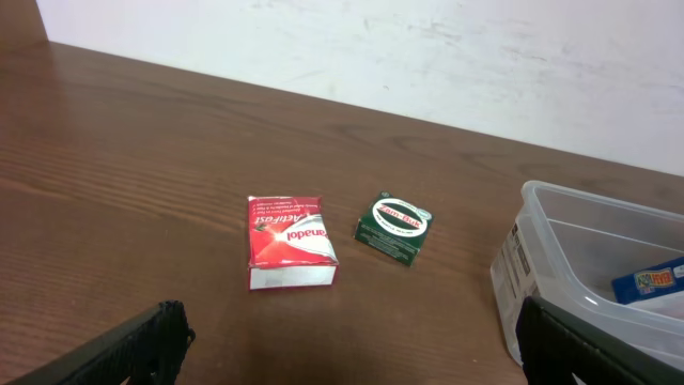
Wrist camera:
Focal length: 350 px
> From fingertips to the blue box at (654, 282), what's the distance?
348 mm.
> What is the forward (approach-axis) distance from the jaw tips to the red packet?
146 mm.
> Does the red packet lie on the left-hand or right-hand side of the gripper?
Left.
